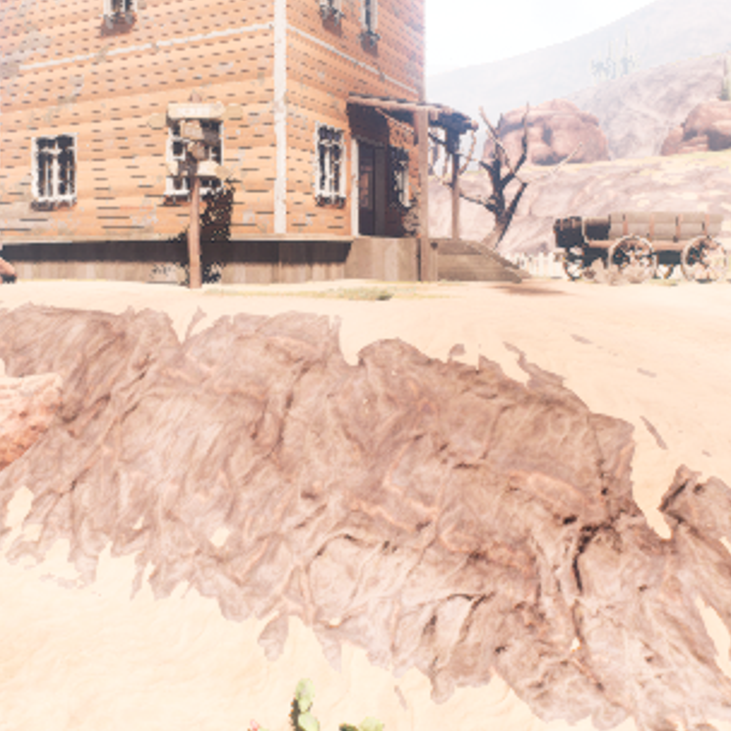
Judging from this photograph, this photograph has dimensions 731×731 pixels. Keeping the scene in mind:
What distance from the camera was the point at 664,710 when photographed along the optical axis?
16.6ft

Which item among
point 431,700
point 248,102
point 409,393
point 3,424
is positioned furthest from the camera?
point 248,102

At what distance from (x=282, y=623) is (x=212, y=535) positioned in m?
1.21

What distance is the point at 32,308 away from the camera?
34.7ft

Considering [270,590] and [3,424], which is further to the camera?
[3,424]

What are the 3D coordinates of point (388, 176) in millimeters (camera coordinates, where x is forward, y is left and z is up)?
(18948, -511, 4799)

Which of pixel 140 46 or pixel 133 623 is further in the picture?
pixel 140 46

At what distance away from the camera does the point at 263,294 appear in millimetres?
11242

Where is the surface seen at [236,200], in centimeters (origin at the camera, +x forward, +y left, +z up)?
(1465, 257, 329)

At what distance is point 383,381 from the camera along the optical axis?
7509mm

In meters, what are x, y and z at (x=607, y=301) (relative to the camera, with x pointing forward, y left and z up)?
(14.06, -4.14, 1.23)

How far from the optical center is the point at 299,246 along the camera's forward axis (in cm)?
1525

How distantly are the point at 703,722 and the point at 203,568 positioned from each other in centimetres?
372

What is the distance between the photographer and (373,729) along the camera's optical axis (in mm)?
4681

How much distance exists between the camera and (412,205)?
67.7 feet

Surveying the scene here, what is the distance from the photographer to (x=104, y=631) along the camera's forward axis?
629cm

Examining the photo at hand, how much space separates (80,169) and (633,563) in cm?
1438

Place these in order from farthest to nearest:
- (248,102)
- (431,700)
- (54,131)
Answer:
(54,131) > (248,102) > (431,700)

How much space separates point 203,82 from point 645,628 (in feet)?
41.9

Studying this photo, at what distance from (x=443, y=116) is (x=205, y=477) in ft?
36.3

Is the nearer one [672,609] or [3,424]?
[672,609]

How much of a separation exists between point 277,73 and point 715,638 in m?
11.8

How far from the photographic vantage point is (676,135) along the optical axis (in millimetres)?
39952
